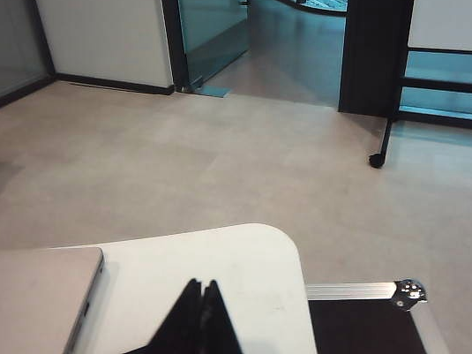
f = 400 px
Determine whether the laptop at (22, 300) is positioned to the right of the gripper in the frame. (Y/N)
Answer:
N.
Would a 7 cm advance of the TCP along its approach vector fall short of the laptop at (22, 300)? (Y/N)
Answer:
Y.
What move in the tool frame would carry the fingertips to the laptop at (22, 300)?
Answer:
Left: 18.9 cm, down: 22.4 cm, forward: 16.3 cm.
